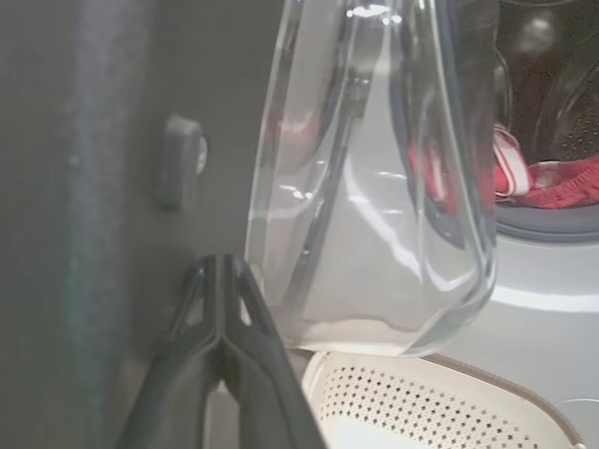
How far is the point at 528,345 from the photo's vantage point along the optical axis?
59.8cm

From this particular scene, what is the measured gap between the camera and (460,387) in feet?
1.987

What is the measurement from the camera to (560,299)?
22.41 inches

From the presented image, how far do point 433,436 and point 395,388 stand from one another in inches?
3.66

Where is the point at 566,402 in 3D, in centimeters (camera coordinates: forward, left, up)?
(62.1, -35.4, -23.9)

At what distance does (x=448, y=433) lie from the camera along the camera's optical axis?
25.04 inches

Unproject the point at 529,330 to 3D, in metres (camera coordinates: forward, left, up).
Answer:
(0.587, -0.286, -0.133)

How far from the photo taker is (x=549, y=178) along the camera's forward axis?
59.2 centimetres

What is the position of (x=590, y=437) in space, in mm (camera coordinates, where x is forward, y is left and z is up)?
(634, -397, -293)

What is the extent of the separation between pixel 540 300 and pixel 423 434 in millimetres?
249

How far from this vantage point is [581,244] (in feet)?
1.779

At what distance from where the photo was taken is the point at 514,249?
1.864ft

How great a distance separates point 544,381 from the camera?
0.614 metres

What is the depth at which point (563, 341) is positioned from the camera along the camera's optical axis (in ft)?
1.900
